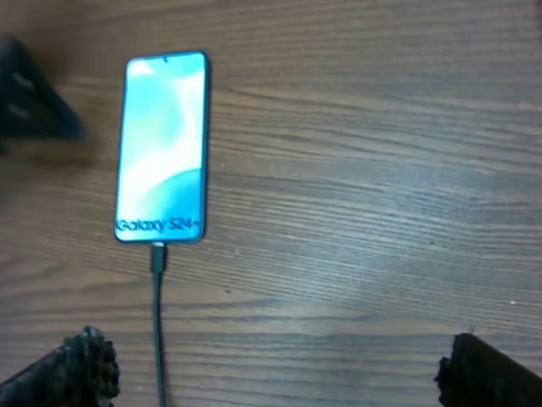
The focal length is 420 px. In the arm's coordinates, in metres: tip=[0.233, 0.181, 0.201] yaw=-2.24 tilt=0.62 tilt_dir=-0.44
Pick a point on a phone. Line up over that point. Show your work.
Phone: at (163, 147)
Going straight down, the gripper lands at: (335, 298)
Gap right in the picture ≈ -0.136 m
Gap up in the picture ≈ 0.117 m
Picture right, in the arm's axes = (cos(yaw), sin(yaw)) = (cos(-2.24), sin(-2.24)) = (-0.620, -0.784)
Picture up, in the arm's axes = (-sin(yaw), cos(yaw)) = (0.784, -0.620)
Move = gap right · picture right + gap up · picture up = -0.136 · (-0.620, -0.784) + 0.117 · (0.784, -0.620) = (0.176, 0.034) m
Target = tip + move = (0.233, 0.181) + (0.176, 0.034) = (0.409, 0.215) m
Distance to move = √(0.176² + 0.034²) = 0.179 m
Lined up already (within 0.02 m)? 0.179 ≥ 0.02, so no
